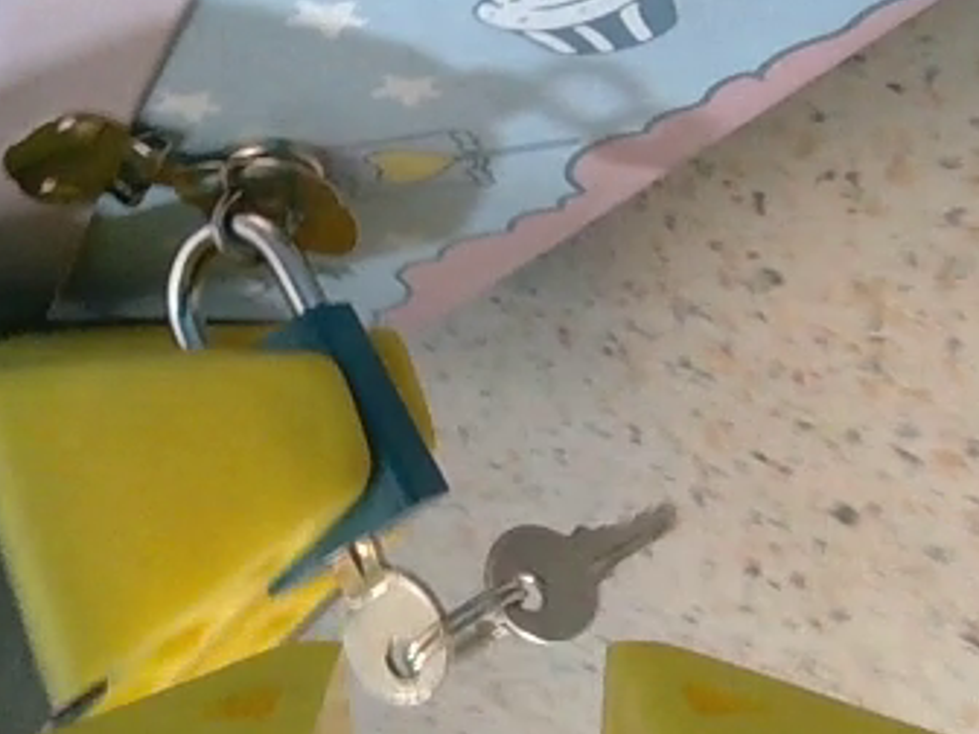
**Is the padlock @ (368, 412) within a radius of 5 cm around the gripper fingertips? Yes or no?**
yes

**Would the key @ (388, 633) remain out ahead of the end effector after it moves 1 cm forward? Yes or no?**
yes

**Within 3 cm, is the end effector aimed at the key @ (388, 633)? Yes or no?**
yes

